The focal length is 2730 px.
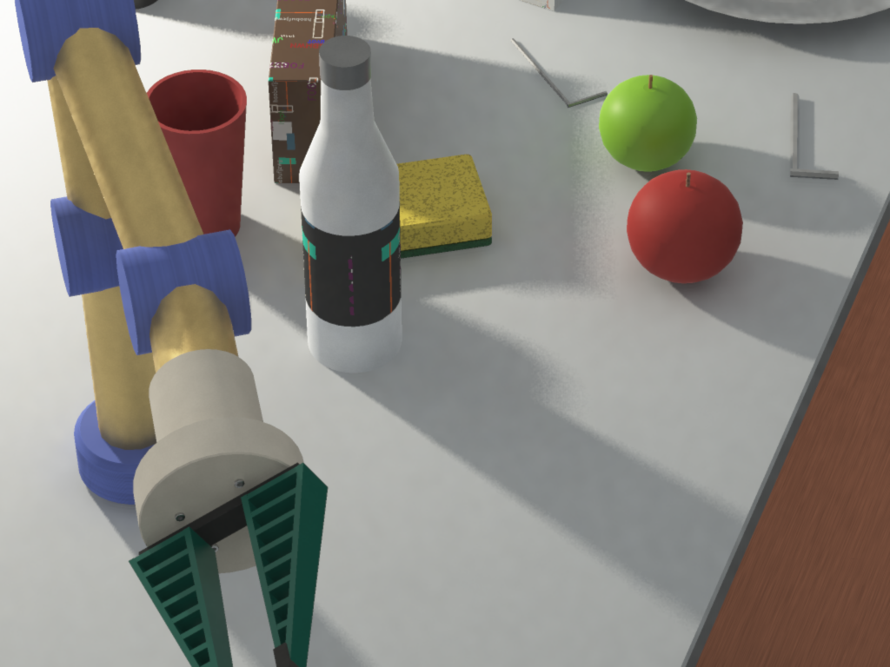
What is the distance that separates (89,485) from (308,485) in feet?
1.254

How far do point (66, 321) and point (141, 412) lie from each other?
0.173 meters

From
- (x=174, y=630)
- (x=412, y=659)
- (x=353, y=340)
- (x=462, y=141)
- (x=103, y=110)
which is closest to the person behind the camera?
(x=174, y=630)

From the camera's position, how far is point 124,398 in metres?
1.591

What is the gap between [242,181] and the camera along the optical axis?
5.866ft

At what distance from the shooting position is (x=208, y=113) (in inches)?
70.39

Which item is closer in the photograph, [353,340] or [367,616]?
[367,616]

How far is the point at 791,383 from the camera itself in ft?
5.611

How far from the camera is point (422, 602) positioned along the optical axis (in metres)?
1.580

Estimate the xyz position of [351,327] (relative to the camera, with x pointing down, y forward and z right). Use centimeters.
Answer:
(-0.4, 169.1, -5.8)

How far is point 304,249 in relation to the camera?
1.674 metres

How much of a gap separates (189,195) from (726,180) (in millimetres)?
366

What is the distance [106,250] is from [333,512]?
0.231 metres

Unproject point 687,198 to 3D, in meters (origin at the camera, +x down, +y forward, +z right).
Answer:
(-0.086, 1.735, 0.154)

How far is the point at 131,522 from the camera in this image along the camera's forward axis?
162.6 centimetres

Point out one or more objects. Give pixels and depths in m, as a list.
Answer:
- hex key [553,85]: 1.924 m
- bottle [350,221]: 1.631 m

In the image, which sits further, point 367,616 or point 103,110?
point 367,616

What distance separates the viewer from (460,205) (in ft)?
5.881
